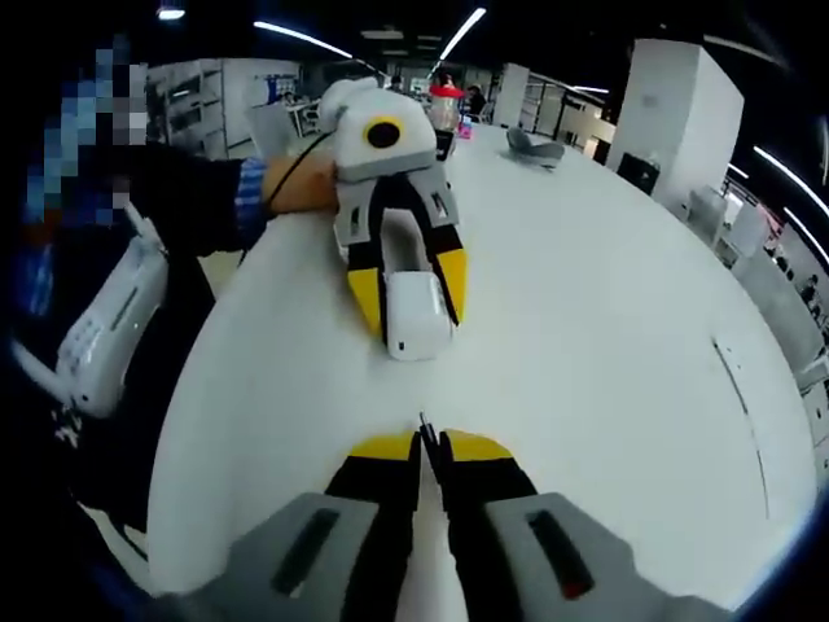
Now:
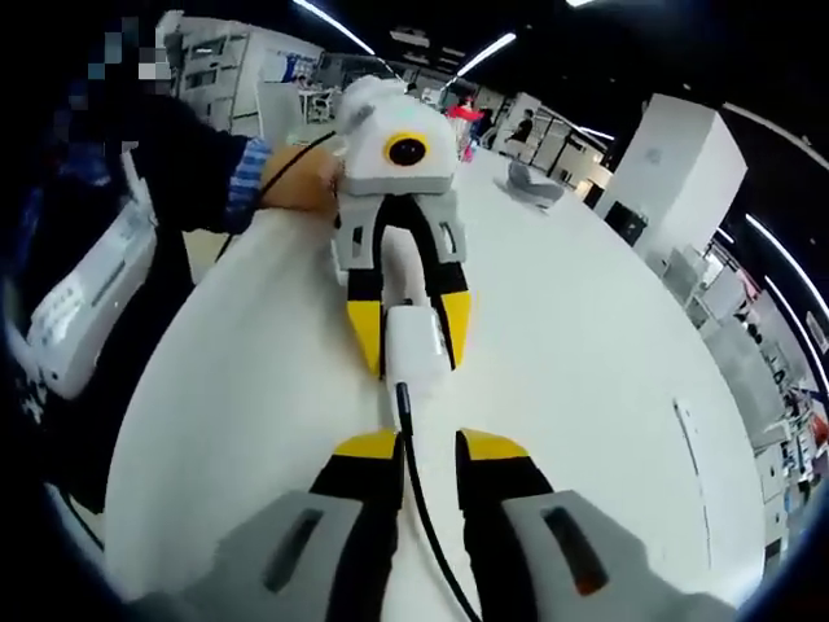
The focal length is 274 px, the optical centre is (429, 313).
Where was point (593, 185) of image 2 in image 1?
[599, 141]
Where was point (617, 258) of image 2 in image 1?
[629, 204]
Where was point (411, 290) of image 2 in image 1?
[416, 263]
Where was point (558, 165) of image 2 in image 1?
[561, 128]
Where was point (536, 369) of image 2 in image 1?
[557, 318]
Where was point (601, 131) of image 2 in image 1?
[595, 86]
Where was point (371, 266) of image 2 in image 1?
[367, 239]
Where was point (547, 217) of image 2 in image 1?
[553, 175]
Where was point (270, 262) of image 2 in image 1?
[284, 262]
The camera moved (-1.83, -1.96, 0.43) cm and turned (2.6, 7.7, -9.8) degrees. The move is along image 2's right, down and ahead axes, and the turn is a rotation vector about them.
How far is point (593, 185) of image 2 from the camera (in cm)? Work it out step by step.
In image 1: (599, 141)
Lens distortion: too large to triangulate
Estimated depth ≈ 306.6 cm
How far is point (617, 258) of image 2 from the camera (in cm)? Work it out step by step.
In image 1: (629, 204)
Lens distortion: too large to triangulate
Estimated depth ≈ 70.2 cm
